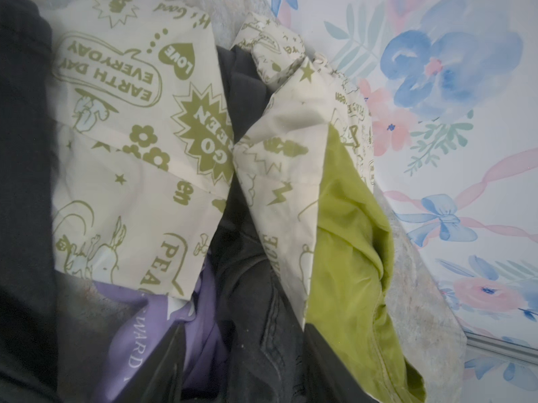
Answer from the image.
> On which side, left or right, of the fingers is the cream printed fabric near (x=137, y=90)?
Left.
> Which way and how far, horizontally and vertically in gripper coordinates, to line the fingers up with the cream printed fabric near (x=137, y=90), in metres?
0.073 m to the left and 0.085 m up.
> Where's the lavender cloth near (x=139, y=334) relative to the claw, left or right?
Left.
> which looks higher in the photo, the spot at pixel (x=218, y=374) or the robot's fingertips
The robot's fingertips.
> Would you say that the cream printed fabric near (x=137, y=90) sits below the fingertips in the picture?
No.
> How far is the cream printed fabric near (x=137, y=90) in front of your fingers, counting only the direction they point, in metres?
Approximately 0.116 m.
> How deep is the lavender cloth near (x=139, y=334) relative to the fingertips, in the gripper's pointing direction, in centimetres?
Approximately 3.6 cm.
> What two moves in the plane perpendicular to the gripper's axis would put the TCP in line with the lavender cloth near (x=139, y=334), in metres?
0.067 m to the left and 0.048 m down.
